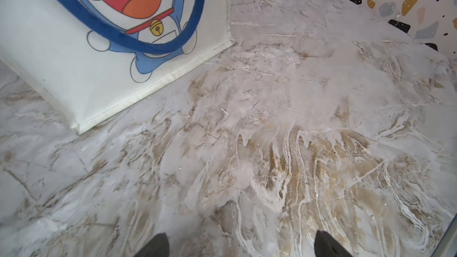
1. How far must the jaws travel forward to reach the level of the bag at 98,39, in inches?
7.0 inches
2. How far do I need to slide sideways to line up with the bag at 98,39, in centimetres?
left by 17.3 centimetres
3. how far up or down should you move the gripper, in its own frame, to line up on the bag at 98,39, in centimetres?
up by 9.4 centimetres
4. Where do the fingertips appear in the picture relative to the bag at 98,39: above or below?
below
